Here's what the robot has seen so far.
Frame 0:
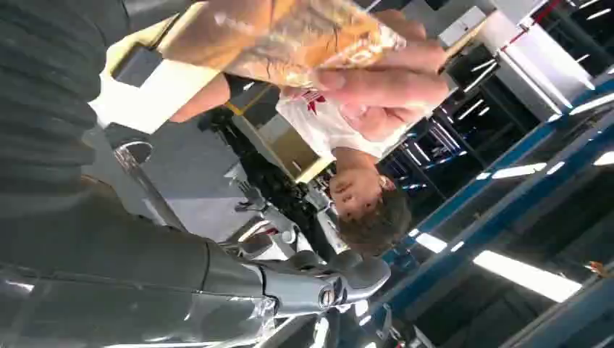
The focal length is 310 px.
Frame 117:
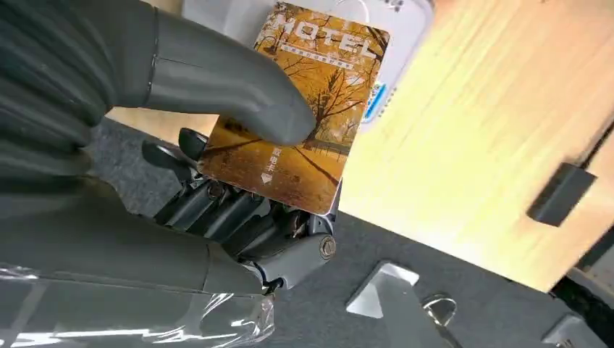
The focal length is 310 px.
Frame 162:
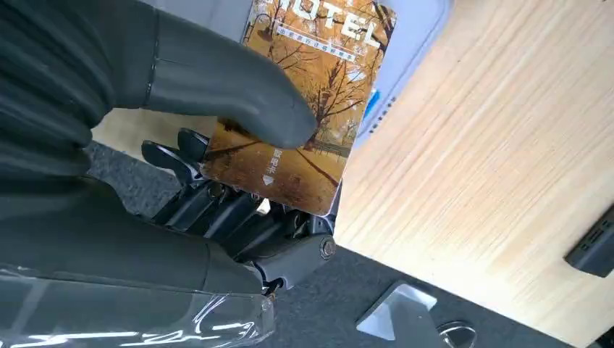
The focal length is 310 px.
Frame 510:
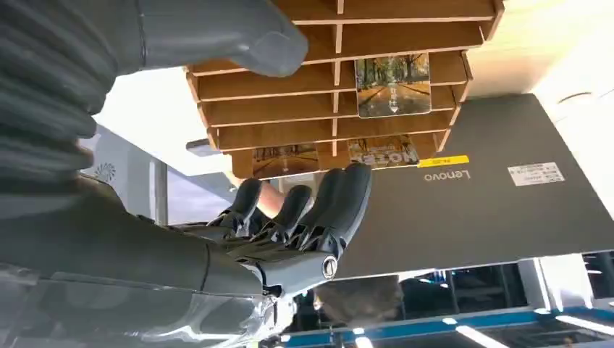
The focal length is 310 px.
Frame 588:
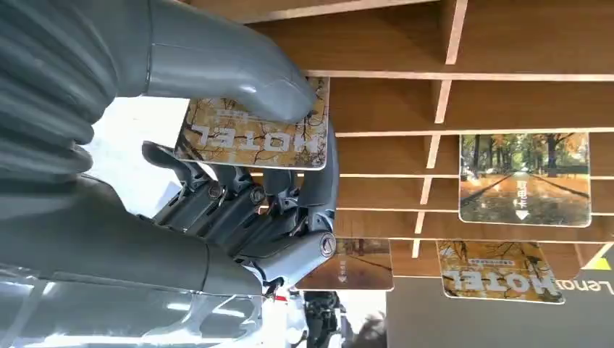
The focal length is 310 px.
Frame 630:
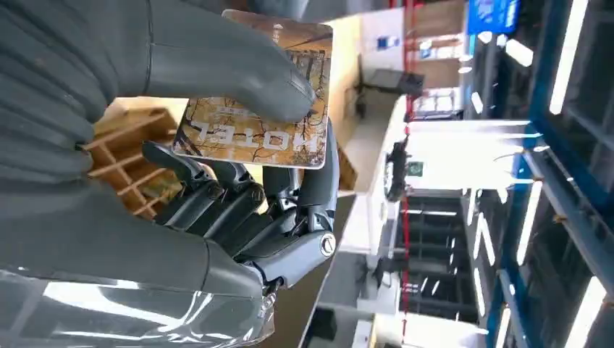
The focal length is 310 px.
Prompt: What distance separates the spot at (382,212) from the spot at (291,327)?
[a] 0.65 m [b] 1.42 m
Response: a

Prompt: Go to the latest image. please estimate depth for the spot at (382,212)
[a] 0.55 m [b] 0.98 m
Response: b

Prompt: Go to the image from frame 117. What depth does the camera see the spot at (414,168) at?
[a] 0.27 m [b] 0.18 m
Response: a

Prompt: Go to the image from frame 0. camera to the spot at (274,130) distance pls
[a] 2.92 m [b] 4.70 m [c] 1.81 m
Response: a

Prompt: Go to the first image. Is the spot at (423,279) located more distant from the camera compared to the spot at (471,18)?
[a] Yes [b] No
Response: a

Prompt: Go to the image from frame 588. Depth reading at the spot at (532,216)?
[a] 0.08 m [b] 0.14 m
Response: b

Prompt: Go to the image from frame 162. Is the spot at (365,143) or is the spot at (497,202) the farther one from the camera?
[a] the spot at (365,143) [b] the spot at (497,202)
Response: b

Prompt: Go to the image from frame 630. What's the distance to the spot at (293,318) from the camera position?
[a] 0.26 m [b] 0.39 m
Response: b

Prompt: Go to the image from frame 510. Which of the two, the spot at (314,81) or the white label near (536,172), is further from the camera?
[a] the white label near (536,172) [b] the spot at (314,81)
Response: a

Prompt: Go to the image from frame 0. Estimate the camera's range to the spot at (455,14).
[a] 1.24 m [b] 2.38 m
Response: b

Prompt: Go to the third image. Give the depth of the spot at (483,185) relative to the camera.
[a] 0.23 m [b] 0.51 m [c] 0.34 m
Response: a

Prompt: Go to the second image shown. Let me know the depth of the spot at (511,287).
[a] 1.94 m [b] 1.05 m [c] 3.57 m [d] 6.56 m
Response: a

